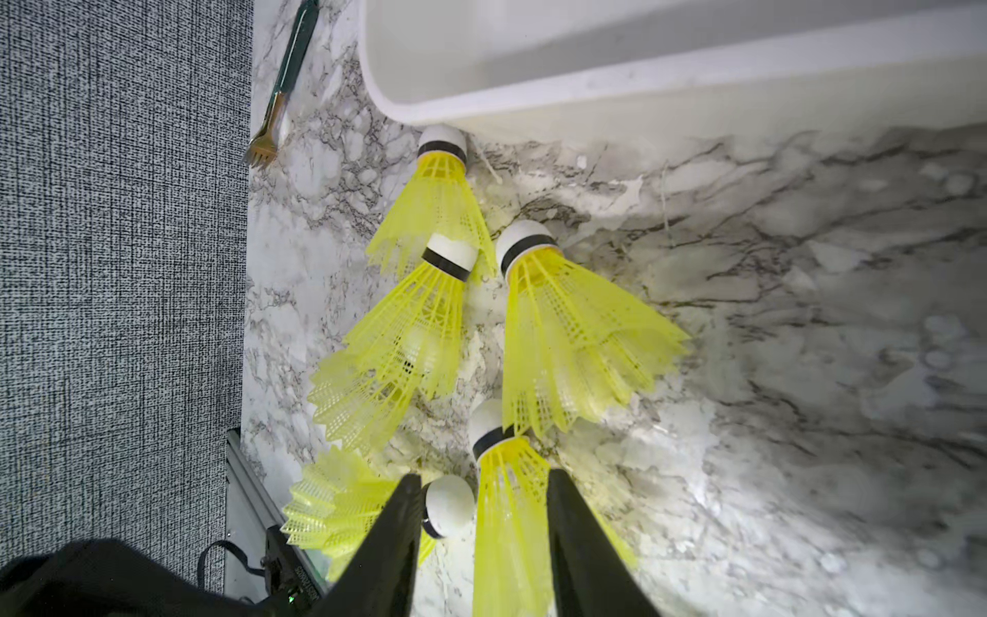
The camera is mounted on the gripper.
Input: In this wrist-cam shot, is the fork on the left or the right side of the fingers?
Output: left
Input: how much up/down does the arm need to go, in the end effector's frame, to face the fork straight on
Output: 2.1 inches up
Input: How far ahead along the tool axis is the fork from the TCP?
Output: 14.0 inches
